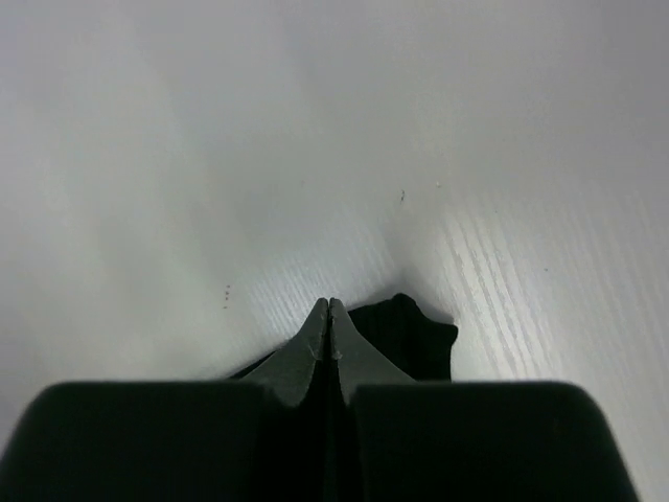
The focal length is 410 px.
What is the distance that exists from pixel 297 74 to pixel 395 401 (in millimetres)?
182

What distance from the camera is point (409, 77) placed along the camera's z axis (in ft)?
0.587

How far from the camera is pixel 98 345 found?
0.781 ft

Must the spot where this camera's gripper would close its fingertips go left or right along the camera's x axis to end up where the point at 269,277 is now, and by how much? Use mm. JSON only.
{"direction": "left", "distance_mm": 30}

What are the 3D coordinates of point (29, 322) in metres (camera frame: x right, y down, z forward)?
(-0.183, 0.043, 0.244)

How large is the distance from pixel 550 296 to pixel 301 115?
0.142 metres

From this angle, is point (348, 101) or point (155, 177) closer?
point (348, 101)

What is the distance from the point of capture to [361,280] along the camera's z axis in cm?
20.0

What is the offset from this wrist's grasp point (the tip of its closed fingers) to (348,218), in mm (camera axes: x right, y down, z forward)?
(10, -37, 47)

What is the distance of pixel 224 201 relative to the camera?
20.6cm

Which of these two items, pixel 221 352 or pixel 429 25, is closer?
pixel 429 25

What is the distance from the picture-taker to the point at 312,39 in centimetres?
18.4

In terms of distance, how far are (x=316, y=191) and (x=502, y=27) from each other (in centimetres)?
10.5

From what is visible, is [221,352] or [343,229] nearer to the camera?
[343,229]

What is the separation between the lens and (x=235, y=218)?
0.206 m

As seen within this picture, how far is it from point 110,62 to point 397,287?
182 millimetres

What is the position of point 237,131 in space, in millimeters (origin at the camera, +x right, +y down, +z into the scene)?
(-46, -59, 198)

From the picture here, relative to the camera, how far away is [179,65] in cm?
19.7

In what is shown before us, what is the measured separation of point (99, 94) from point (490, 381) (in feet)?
0.800

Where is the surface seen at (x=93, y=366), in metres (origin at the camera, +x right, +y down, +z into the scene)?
(-0.143, 0.068, 0.242)

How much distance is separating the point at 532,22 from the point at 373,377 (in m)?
0.164

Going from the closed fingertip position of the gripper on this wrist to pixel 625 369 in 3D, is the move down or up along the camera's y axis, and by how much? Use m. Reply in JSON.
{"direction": "down", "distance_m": 0.033}

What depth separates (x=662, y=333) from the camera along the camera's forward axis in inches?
7.05

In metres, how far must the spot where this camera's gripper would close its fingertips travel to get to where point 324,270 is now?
0.055

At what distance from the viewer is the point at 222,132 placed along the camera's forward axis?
200mm
